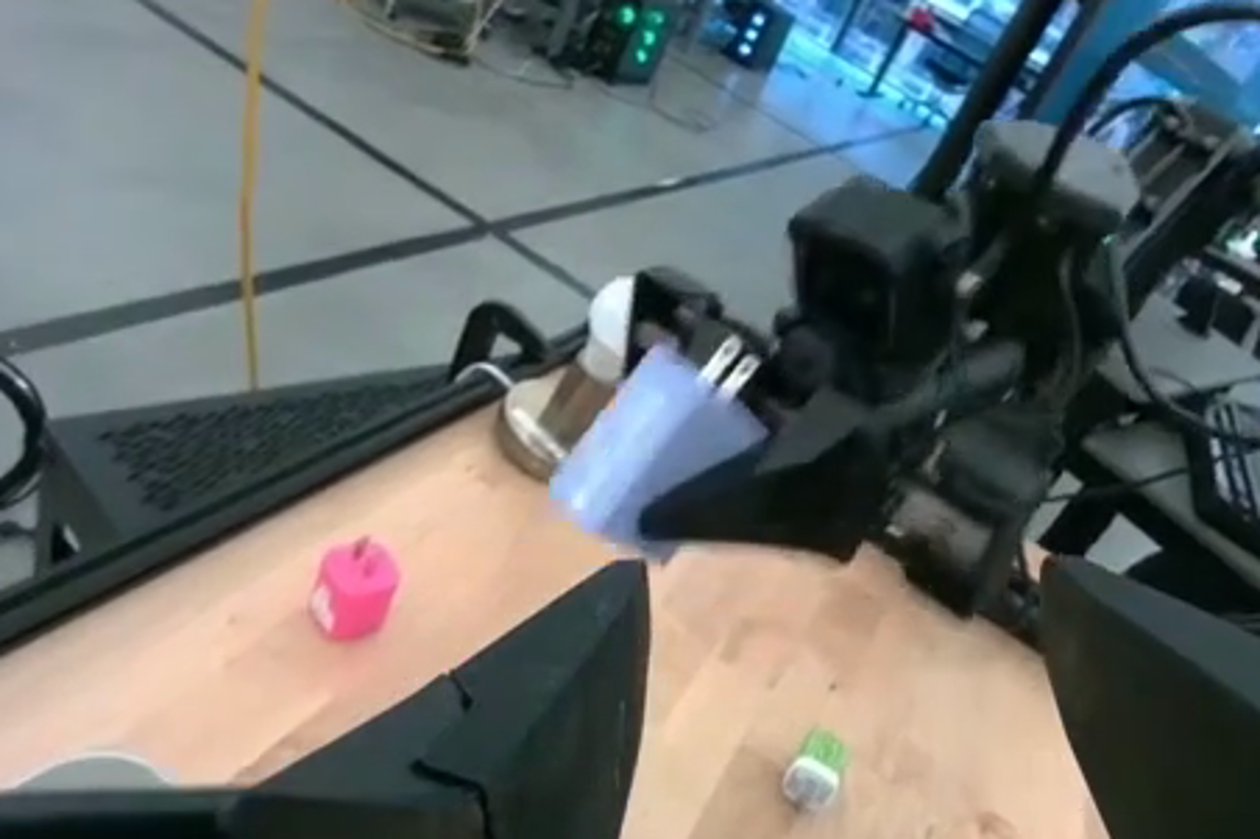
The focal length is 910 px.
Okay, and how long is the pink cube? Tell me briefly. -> Around 5.2 centimetres long.
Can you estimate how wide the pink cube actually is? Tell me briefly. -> Roughly 3.6 centimetres.
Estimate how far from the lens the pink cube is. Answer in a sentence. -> That's 46.6 centimetres.
